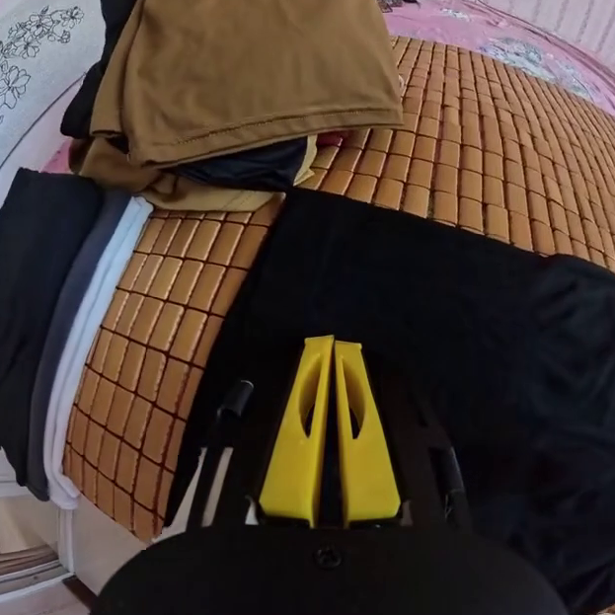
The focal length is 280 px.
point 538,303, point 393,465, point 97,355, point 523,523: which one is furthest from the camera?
point 97,355

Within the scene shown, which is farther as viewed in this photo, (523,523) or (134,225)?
(134,225)

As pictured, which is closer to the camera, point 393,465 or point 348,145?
point 393,465

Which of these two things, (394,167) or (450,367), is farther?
(394,167)

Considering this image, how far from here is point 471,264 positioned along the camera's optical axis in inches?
7.29

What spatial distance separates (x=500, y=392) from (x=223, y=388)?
188 mm

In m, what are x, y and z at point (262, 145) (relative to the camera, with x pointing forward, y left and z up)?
(0.187, 0.035, 0.118)

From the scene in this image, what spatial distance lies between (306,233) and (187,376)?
0.463 feet

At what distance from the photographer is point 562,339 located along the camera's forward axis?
5.97 inches

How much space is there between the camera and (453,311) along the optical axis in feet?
0.57

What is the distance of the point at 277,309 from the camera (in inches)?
7.76

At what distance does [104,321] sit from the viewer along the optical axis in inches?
9.10

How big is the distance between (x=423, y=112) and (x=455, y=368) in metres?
0.30

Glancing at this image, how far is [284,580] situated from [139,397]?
0.21 m

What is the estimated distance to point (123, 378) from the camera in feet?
0.67

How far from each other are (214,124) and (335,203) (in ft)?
0.37

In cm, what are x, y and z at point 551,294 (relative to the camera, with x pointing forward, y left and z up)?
(16.3, -18.6, 1.6)

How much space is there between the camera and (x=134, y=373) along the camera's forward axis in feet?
0.67

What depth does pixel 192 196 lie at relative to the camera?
227mm

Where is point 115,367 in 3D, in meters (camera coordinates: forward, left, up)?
(0.210, 0.170, -0.047)

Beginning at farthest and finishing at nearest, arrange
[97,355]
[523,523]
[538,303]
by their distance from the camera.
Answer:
1. [97,355]
2. [538,303]
3. [523,523]

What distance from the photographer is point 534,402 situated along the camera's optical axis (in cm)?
14.1

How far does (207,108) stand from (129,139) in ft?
0.18
